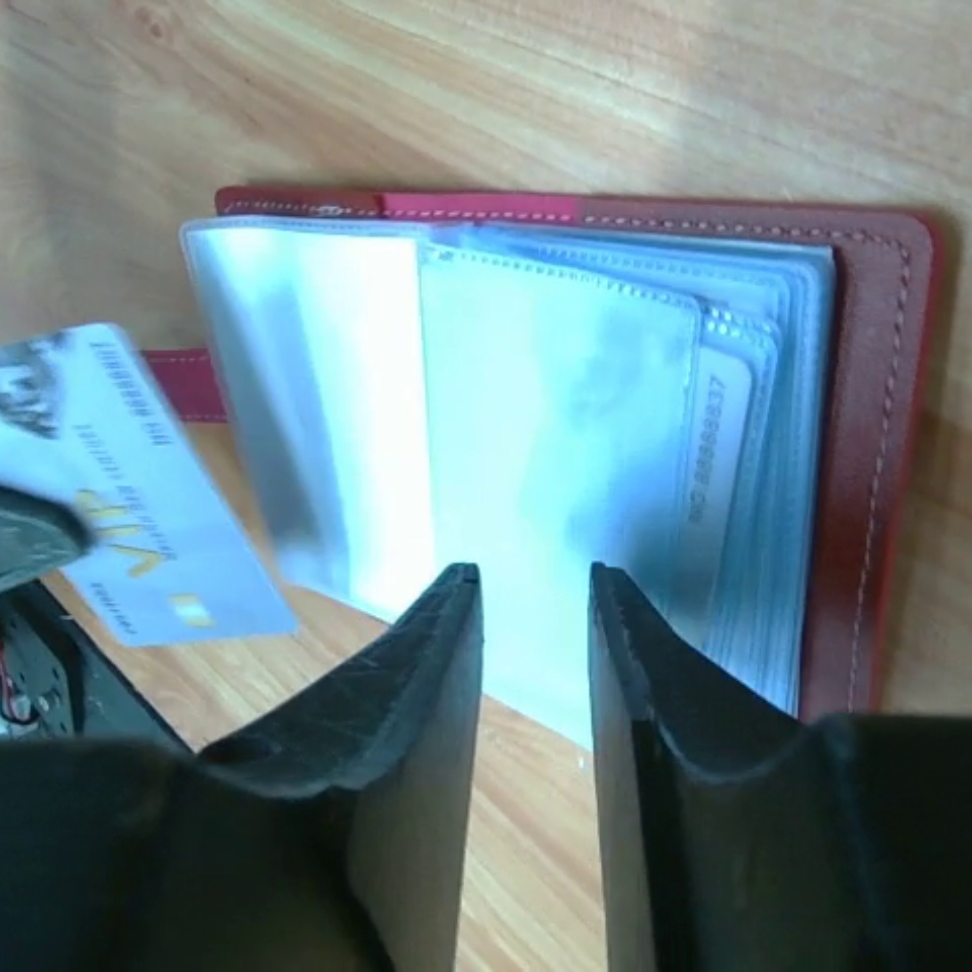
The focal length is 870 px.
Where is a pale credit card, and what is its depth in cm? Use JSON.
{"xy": [51, 410], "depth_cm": 18.3}
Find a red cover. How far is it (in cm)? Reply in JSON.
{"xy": [879, 241], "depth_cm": 11.5}
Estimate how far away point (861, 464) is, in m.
0.125
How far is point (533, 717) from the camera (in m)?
0.183
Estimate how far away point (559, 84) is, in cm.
14.0
